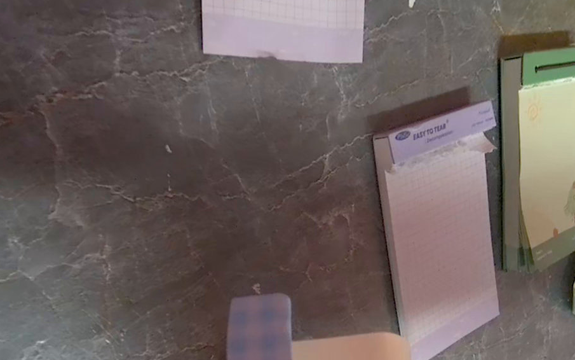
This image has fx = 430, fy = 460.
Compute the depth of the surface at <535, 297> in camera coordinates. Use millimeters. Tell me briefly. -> Around 360 millimeters.
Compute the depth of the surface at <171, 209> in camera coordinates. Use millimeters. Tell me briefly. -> Around 196 millimeters.
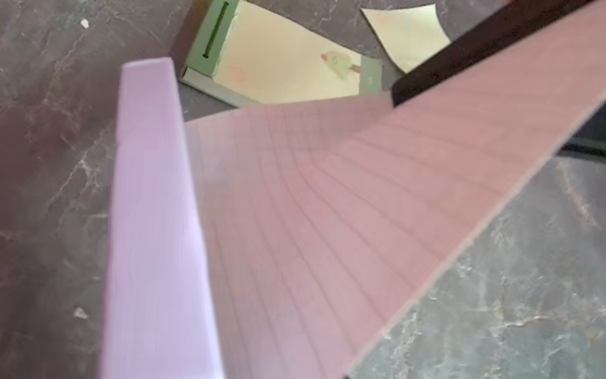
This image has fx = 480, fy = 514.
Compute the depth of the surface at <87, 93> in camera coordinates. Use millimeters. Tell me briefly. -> Around 276 millimeters.
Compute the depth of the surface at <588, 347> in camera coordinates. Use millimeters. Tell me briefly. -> Around 370 millimeters.
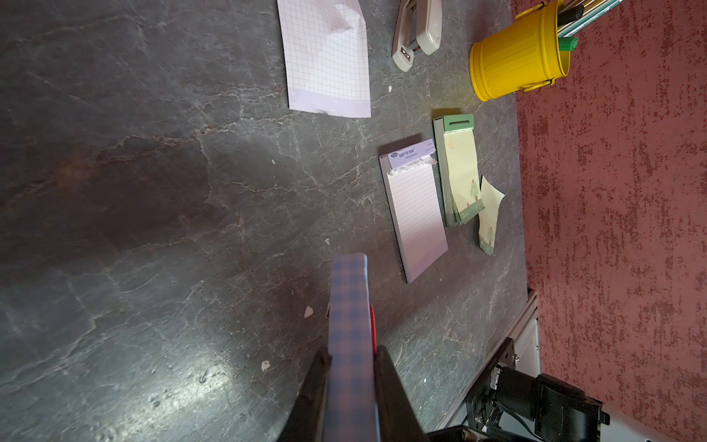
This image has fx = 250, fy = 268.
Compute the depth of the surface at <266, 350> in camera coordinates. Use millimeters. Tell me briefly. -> Around 191 millimeters.
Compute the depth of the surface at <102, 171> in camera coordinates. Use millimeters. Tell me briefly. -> Around 133 millimeters.
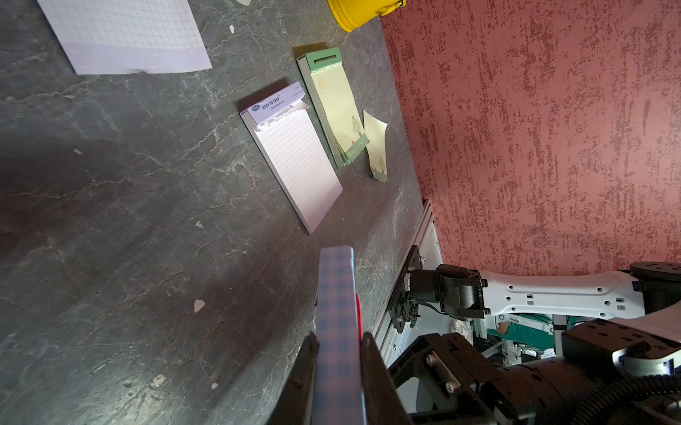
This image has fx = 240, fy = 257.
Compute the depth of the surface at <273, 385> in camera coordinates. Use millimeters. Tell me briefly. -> Around 237 millimeters.
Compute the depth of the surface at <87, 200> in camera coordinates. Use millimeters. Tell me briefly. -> Around 144 millimeters.
